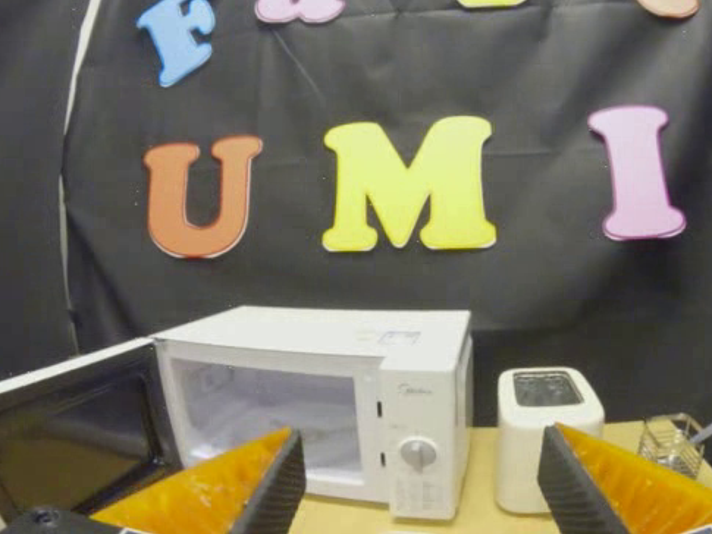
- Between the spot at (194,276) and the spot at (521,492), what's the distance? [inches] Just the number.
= 34.2
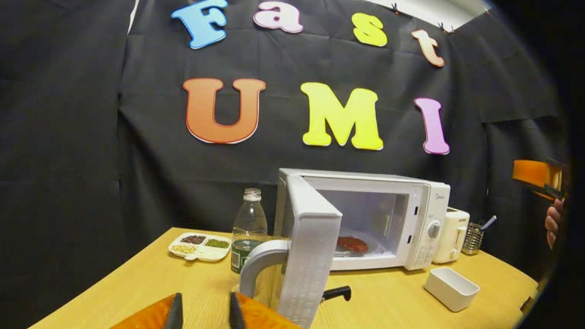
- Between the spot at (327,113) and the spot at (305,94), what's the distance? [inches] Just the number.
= 4.7
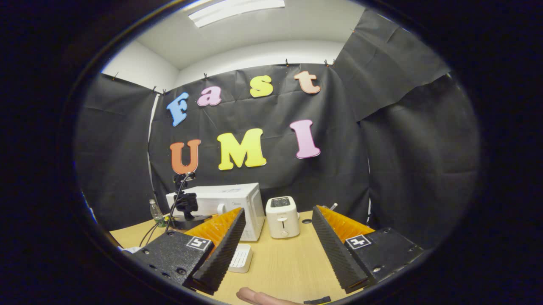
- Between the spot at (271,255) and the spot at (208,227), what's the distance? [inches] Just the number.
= 17.1
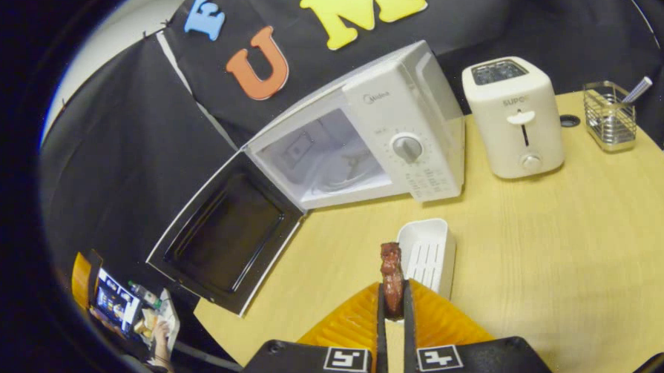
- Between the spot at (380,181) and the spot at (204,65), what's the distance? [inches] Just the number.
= 38.2
